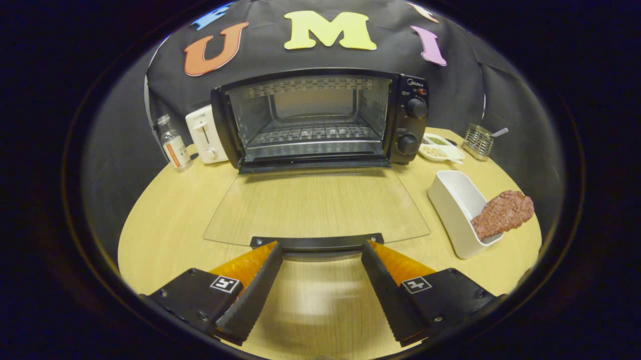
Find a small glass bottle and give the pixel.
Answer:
(173,143)

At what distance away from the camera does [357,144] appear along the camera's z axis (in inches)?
11.13

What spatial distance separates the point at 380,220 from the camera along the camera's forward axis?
0.666ft

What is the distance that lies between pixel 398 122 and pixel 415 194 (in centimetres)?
14.1

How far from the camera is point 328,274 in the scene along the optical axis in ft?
0.460

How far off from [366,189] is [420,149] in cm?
21.7

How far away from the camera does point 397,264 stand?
0.095 meters

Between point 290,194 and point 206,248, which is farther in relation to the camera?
point 290,194

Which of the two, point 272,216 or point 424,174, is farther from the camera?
point 424,174

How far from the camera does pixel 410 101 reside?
0.635ft

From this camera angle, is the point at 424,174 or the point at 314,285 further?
the point at 424,174

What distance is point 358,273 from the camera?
0.458 feet

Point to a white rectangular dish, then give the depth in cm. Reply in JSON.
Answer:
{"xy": [458, 210], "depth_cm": 14.4}

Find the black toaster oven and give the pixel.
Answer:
[320, 118]

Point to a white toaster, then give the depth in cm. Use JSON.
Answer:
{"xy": [206, 135], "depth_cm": 27.8}

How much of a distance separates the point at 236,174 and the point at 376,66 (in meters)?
0.660

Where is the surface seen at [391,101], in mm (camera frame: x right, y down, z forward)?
(104, -145, 205)

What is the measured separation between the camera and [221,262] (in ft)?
0.465

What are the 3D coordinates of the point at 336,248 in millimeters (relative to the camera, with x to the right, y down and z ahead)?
(11, 78, 153)

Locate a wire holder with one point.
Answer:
(478, 141)

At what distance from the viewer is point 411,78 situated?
0.548 feet

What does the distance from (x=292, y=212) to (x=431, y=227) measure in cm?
20.2
